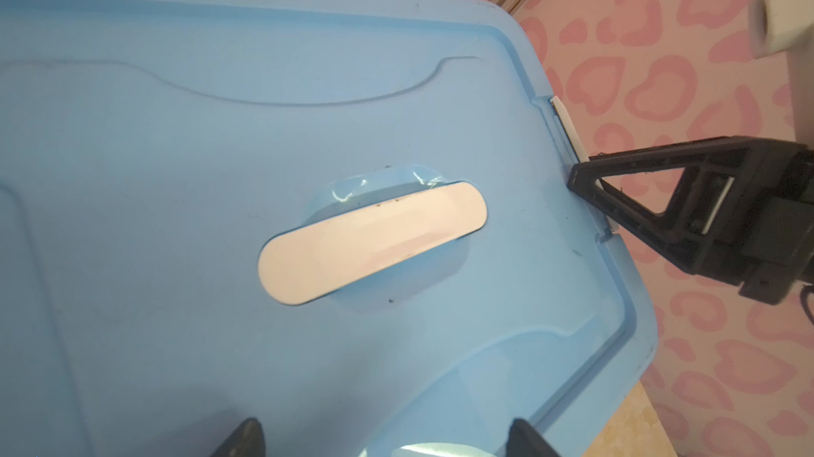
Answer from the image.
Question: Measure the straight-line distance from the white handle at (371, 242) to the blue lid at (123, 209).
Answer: As the crow flies, the white handle to the blue lid is 8.1 cm.

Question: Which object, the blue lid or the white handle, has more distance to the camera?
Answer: Comparing the white handle and the blue lid, the more distant object is the white handle.

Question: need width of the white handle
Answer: The width across the white handle works out to 2.4 cm.

